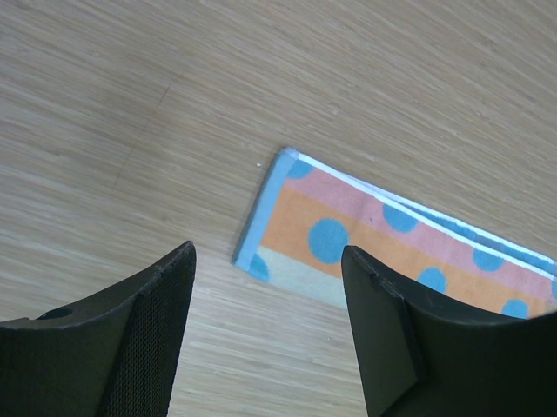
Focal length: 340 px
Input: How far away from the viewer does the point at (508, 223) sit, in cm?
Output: The camera is 42 centimetres from the point at (508, 223).
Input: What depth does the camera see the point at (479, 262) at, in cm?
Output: Maybe 40 centimetres.
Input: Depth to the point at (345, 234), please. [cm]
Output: It's about 35 centimetres away.
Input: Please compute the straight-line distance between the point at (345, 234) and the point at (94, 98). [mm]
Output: About 264 millimetres apart.
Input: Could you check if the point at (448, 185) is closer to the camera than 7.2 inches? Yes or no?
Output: No.
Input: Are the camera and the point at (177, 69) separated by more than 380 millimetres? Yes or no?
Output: No.
